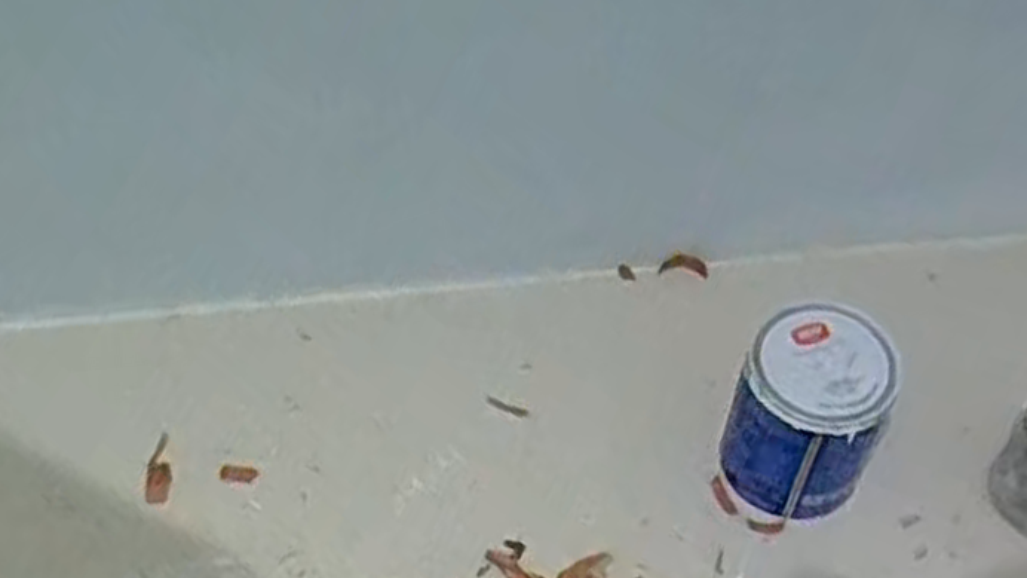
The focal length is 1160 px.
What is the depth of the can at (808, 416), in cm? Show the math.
Opposite edges: (839, 305), (769, 533)
Physical size ≈ 17.5 cm
Size in the image = √((839 - 769)² + (533 - 305)²) = 239 px
Distance = focal length · physical size / size in the image = 1160 · 17.5 / 239 = 84.9 cm
